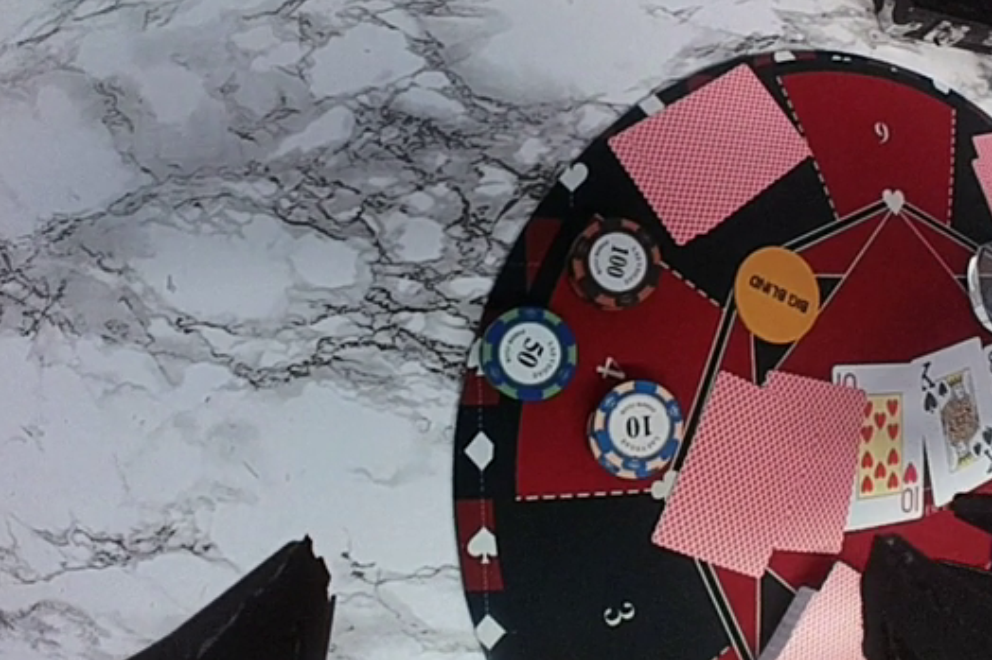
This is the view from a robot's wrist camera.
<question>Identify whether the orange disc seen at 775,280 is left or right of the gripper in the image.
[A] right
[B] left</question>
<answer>A</answer>
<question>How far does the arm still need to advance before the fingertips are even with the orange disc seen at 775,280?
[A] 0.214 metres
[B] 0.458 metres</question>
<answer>A</answer>
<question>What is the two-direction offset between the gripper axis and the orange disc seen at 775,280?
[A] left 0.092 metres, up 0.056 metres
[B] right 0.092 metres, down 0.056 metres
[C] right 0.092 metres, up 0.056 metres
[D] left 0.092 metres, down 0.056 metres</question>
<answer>B</answer>
